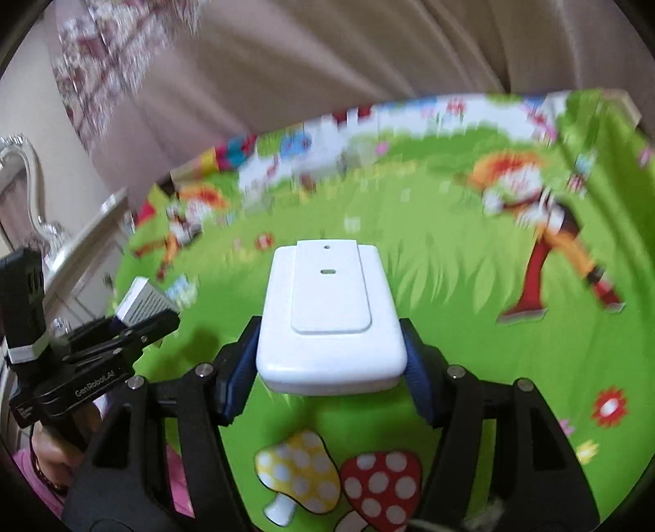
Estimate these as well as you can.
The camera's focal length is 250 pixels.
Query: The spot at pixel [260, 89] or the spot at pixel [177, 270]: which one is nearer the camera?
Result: the spot at pixel [177, 270]
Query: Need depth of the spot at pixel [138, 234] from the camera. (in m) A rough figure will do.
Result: Close to 0.41 m.
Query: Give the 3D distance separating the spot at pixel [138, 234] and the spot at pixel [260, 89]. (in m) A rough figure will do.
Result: Just about 0.43 m.
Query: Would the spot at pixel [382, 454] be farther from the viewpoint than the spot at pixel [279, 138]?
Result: No
